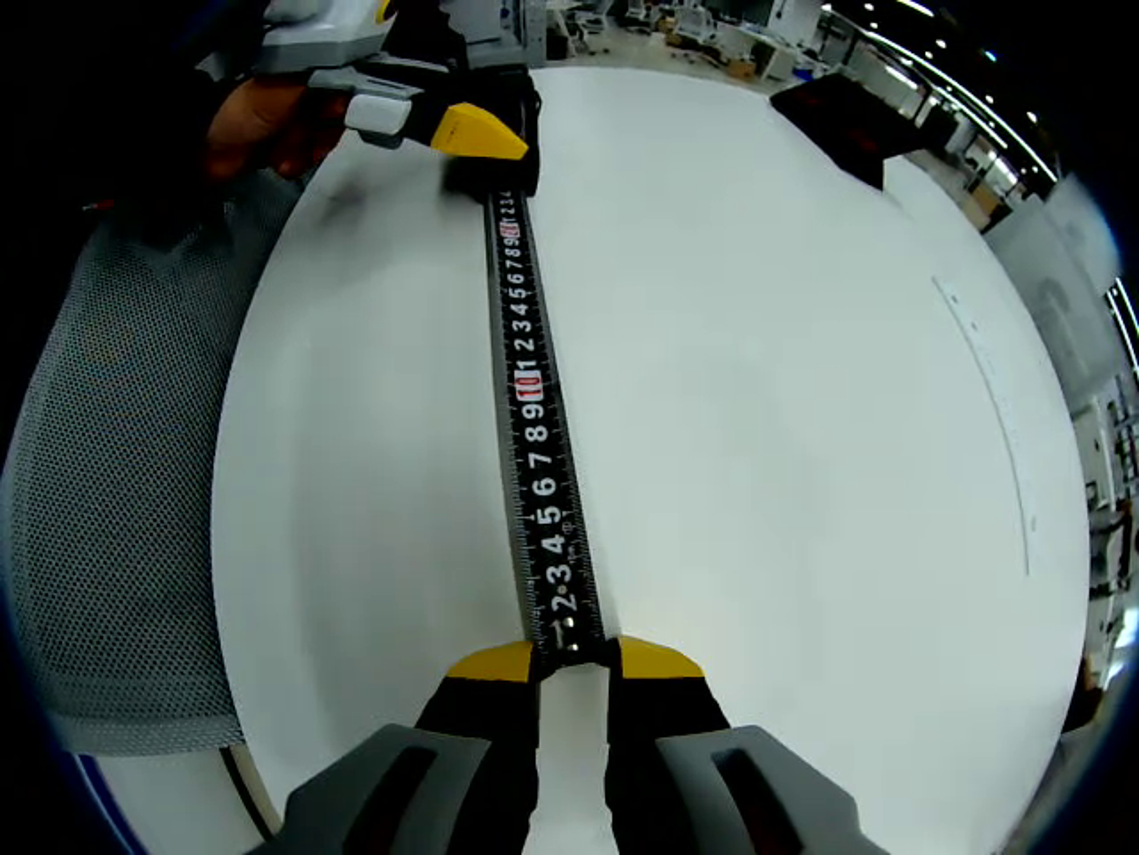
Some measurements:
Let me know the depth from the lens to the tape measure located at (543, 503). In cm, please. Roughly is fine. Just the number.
12
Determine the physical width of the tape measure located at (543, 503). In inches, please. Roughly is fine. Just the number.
1
